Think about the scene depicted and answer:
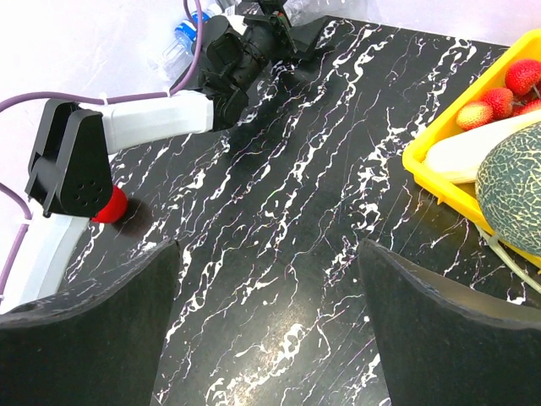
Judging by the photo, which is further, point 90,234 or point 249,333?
point 90,234

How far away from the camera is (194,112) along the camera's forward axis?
467 mm

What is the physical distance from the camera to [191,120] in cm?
46.7

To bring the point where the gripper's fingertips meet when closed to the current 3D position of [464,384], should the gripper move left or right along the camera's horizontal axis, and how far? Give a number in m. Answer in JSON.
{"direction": "right", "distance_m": 0.043}

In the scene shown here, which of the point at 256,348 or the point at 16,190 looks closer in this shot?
the point at 256,348

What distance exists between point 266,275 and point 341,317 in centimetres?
12.0

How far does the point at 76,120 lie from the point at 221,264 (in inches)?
10.68

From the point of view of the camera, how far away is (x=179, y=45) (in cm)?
72.6

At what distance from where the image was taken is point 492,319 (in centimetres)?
6.2

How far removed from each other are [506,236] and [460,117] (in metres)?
0.171

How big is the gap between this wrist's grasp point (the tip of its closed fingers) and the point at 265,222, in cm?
36.0

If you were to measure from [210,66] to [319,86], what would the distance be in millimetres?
195

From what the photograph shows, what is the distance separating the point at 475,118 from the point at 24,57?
0.697 m

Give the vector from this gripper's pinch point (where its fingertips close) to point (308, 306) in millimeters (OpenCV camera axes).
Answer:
(47, 112, 285)

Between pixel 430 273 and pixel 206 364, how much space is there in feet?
1.395

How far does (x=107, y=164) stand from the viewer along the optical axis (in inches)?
15.32

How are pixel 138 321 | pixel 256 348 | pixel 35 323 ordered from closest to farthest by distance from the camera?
pixel 35 323 → pixel 138 321 → pixel 256 348

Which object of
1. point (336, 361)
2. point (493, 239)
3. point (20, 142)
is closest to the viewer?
point (493, 239)

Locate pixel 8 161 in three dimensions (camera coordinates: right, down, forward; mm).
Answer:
(-490, -83, 606)

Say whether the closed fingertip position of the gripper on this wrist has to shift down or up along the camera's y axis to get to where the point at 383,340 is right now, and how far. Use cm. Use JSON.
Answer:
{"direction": "down", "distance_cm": 2.9}

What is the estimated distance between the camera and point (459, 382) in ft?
0.238

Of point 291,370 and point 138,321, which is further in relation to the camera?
point 291,370

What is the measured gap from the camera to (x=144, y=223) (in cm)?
59.7

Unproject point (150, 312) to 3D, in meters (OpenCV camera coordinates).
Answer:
(-0.043, 0.037, 0.114)

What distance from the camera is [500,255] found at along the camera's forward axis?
369mm

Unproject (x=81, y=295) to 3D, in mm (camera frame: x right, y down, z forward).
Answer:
(-50, 23, 85)

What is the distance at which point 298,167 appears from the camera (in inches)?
20.73
